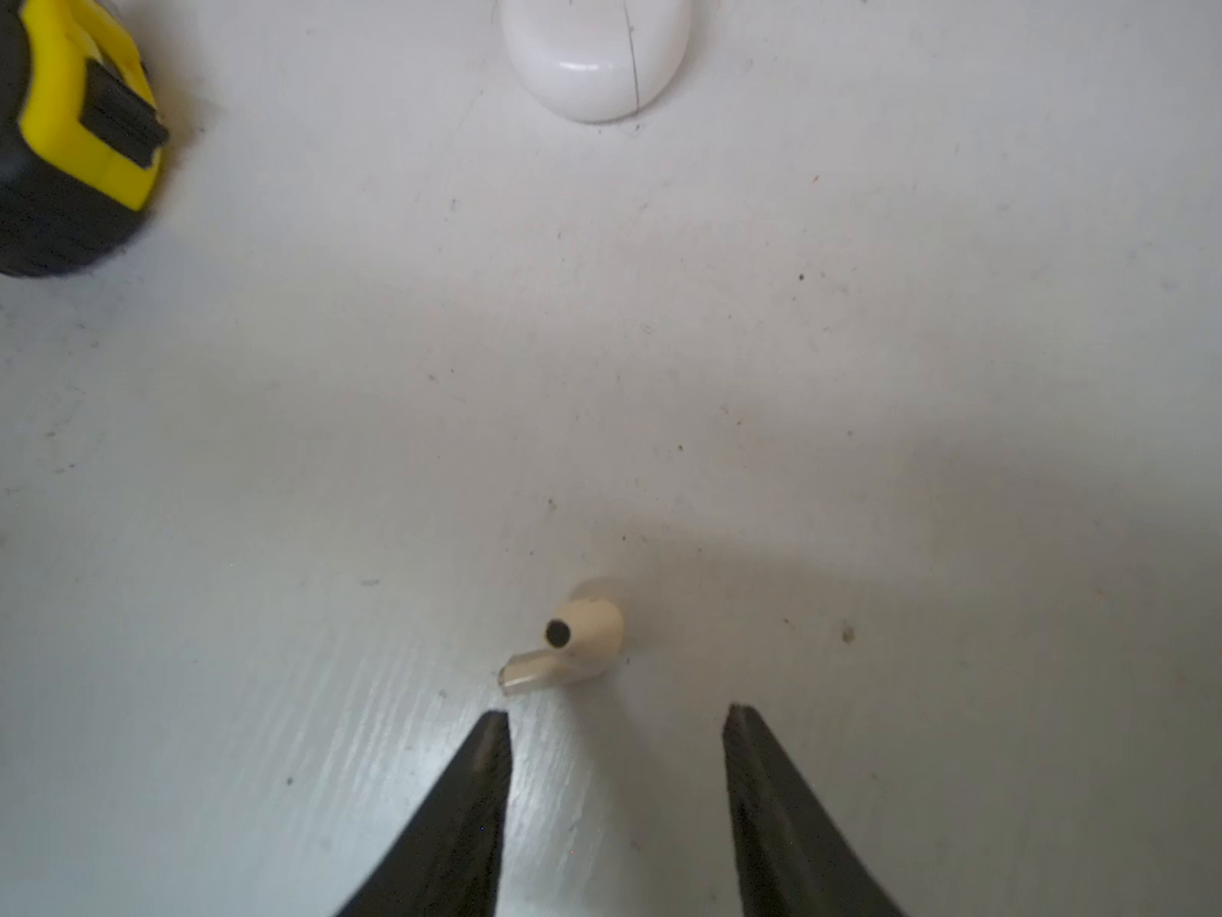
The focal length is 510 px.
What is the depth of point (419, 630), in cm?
12.4
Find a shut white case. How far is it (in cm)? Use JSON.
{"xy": [597, 55], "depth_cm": 12.6}
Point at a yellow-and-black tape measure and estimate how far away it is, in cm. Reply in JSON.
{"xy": [9, 135], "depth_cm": 12.5}
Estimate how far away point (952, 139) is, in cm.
13.4
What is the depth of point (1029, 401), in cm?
12.2
